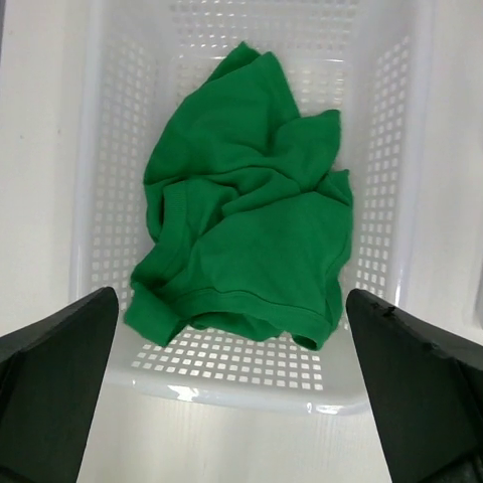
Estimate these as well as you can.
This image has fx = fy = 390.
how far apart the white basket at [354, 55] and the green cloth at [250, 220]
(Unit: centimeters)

Just about 19.5 cm.

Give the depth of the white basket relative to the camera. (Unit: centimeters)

About 37.2 cm from the camera.

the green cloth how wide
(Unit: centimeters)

Best guess: 19.3 cm.

